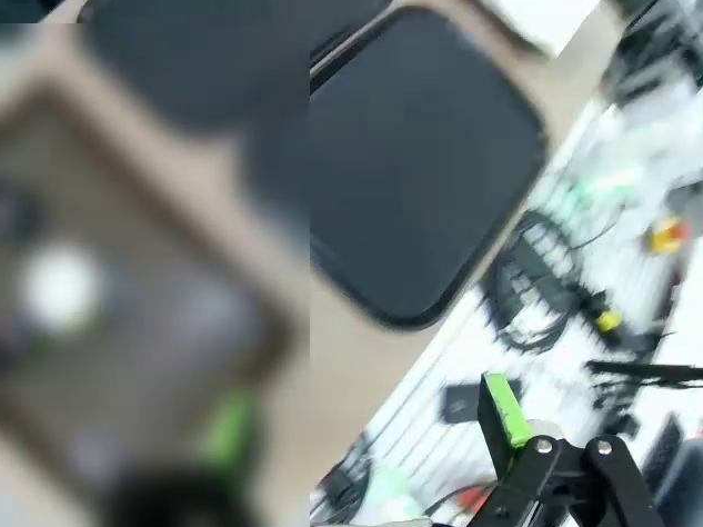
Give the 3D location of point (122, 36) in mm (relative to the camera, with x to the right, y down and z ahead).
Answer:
(-249, -251, 339)

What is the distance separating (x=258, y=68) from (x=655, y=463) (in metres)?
1.109

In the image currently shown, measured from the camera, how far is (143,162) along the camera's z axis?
34.3 cm

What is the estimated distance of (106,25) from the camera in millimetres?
333

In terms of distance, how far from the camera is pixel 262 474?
350 mm

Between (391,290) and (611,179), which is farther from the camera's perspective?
(611,179)

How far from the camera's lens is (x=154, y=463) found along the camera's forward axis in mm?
319

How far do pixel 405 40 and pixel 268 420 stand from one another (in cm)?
44.9

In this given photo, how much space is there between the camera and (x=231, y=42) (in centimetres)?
37.3

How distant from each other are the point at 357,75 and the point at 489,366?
0.484 metres

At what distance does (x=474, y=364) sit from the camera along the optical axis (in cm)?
61.2

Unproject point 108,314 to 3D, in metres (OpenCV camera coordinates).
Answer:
(-0.225, 0.044, 0.322)

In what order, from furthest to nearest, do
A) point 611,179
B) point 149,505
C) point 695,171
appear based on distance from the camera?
1. point 611,179
2. point 695,171
3. point 149,505

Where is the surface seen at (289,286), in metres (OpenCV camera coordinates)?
(-0.059, 0.021, 0.376)

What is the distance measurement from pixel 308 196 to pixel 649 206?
2.383ft

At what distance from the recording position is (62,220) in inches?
12.37

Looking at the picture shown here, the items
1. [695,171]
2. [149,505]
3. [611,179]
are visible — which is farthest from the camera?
[611,179]

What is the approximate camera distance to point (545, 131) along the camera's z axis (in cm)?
48.7

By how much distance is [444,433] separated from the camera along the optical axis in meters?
0.582

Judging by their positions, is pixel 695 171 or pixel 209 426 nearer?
pixel 209 426

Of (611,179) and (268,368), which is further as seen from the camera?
(611,179)

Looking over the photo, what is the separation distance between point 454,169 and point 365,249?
0.473 ft

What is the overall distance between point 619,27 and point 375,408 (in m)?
0.858
